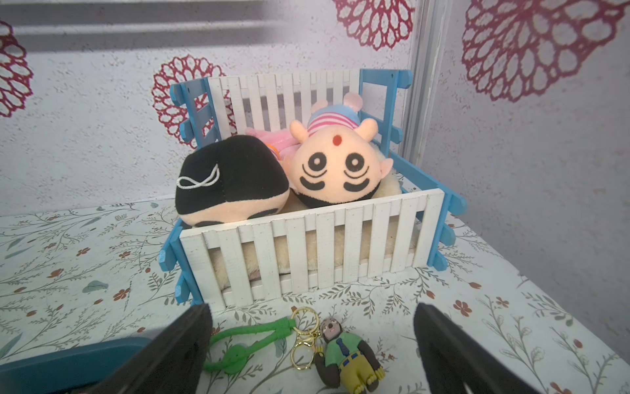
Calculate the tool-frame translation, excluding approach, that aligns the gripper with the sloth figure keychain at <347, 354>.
Right 1.1 inches, down 4.3 inches.

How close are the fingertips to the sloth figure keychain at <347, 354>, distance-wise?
4.8 inches.

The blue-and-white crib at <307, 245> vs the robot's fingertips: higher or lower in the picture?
Higher.

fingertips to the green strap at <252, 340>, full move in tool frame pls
Left 2.4 inches, down 5.2 inches, forward 2.8 inches.

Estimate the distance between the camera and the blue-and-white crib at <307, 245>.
9.3 inches.

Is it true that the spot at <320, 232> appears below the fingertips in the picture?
No.

